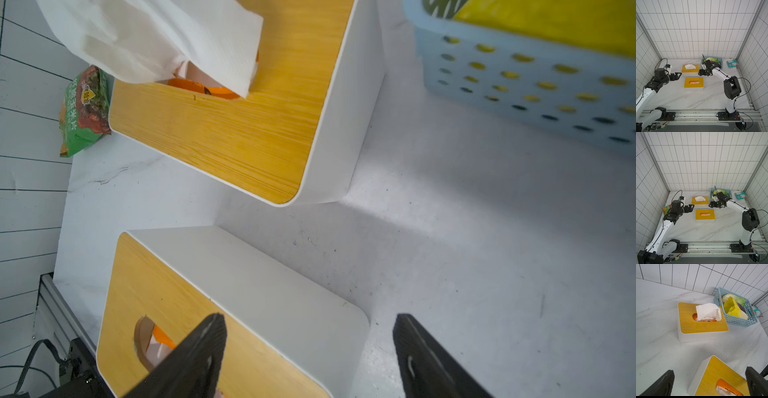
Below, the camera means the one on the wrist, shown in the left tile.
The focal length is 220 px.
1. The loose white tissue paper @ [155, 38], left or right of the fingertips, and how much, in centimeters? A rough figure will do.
That's 9 centimeters to the left.
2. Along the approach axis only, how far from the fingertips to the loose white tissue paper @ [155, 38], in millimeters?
96 millimeters from the fingertips.
